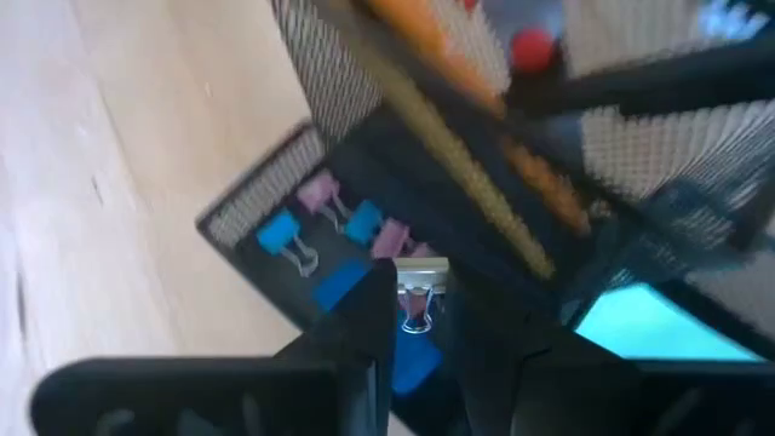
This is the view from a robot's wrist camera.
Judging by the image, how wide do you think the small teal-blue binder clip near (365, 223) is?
1.2 cm
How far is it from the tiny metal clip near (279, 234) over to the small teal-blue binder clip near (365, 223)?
3.4 cm
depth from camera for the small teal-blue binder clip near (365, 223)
15.5 cm
